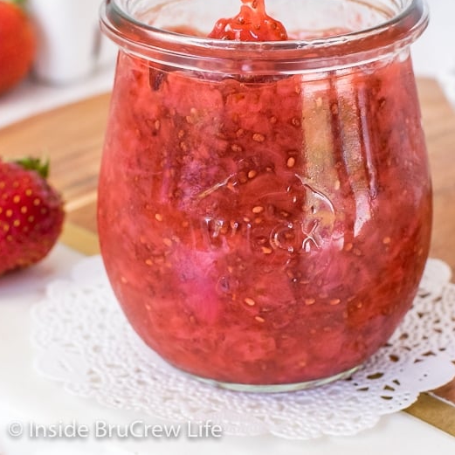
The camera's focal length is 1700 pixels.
the white lace doily located at [305, 413] z distance from camera: 36.4 cm
the jar filled with jam z distance from camera: 35.2 cm
range to the jar rim: 34.7 cm
depth to the spot at pixel [228, 61]: 34.8 cm
sensor-to-spot at pixel [135, 61] distance: 36.7 cm
lens-to-spot at pixel [152, 235] distance: 36.3 cm
the spot at pixel [115, 236] distance to camera: 37.3 cm
